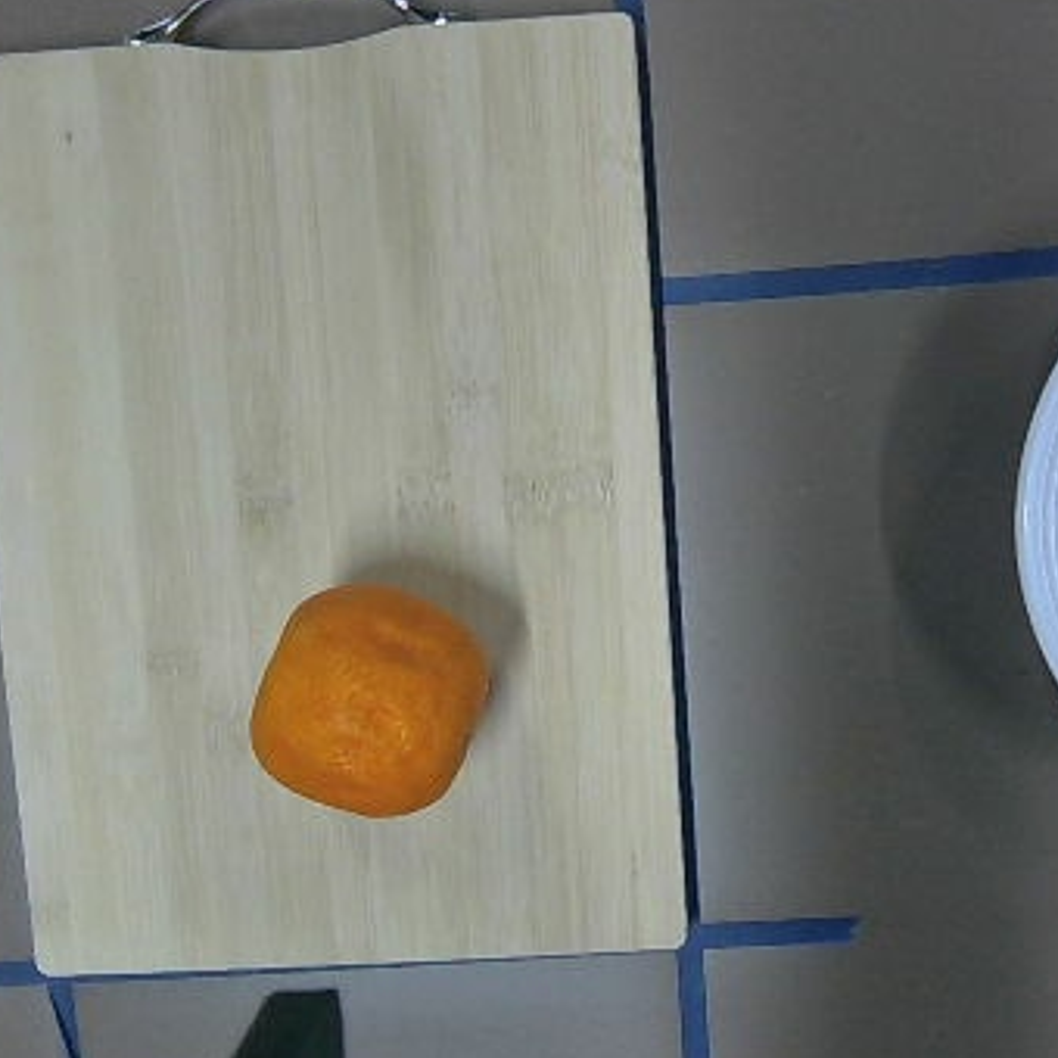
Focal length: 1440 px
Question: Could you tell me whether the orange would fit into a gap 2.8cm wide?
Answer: no

